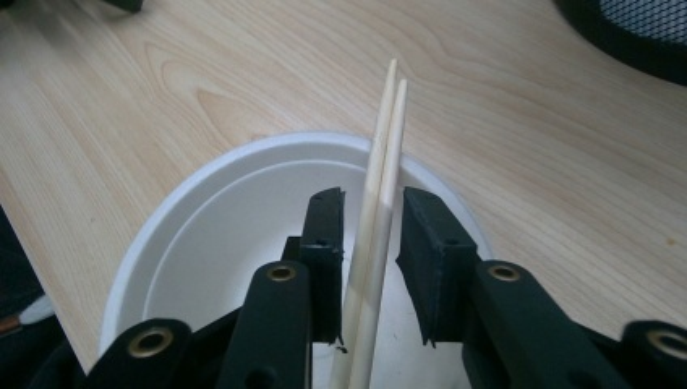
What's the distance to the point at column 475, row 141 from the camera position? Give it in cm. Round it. 19 centimeters
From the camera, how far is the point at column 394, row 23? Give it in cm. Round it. 23 centimeters
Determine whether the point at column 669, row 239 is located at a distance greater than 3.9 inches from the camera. Yes
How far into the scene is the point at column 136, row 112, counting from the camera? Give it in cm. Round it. 23 centimeters
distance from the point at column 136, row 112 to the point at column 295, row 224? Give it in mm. 142 millimeters
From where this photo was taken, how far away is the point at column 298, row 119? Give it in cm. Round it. 21 centimeters
